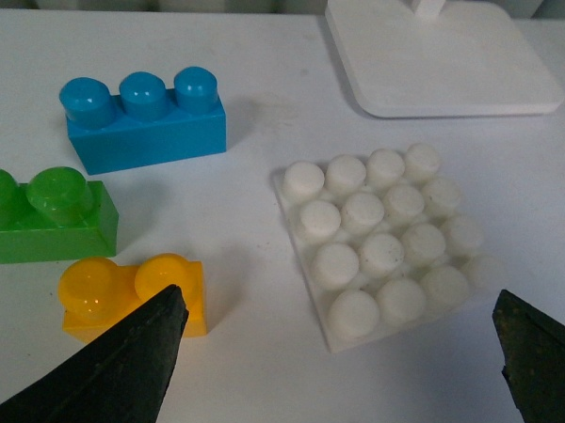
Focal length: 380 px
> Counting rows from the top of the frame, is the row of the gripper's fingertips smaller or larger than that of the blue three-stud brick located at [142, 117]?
larger
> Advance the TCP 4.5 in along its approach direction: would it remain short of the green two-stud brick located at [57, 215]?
no
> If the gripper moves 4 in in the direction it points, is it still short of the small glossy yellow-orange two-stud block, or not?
no
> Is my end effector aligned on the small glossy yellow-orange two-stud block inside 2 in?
no
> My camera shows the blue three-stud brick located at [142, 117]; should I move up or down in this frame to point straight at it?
up
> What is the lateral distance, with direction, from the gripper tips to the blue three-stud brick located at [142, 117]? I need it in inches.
left by 4.3 in
